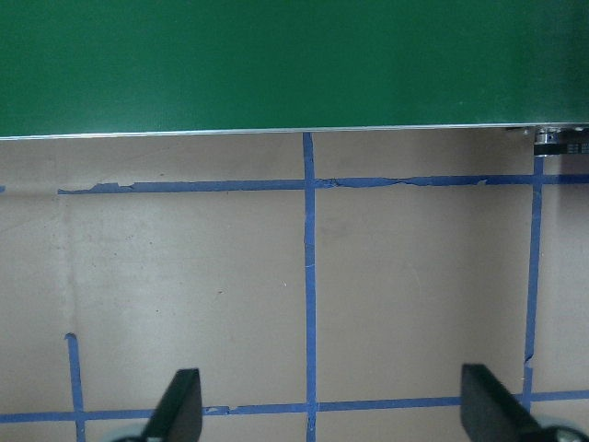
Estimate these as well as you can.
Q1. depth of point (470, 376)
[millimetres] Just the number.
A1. 137

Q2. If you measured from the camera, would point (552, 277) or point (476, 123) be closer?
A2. point (476, 123)

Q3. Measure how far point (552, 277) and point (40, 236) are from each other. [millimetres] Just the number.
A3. 533

